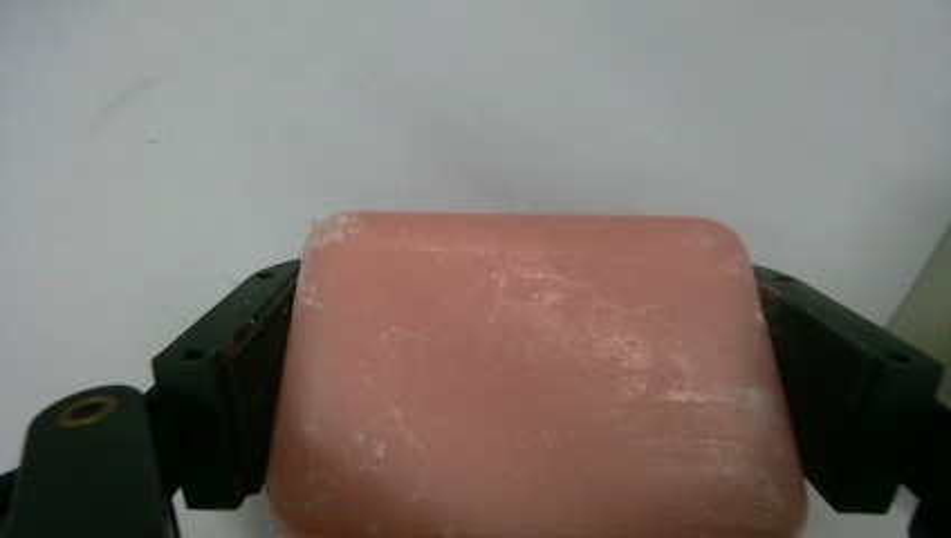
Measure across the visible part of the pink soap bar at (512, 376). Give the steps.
Actual size ≈ 7.1 cm
Edges: (285, 373), (776, 380)
Apparent size = √((776 - 285)² + (380 - 373)²) = 491 px
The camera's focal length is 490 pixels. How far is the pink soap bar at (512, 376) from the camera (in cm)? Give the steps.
Depth = focal length · actual size / apparent size = 490 · 7.1 / 491 = 7.1 cm
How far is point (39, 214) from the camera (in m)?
0.119
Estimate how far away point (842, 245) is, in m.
0.114
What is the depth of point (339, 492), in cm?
6.3
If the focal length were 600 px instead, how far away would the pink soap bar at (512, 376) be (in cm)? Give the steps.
Depth = focal length · actual size / apparent size = 600 · 7.1 / 491 = 8.7 cm
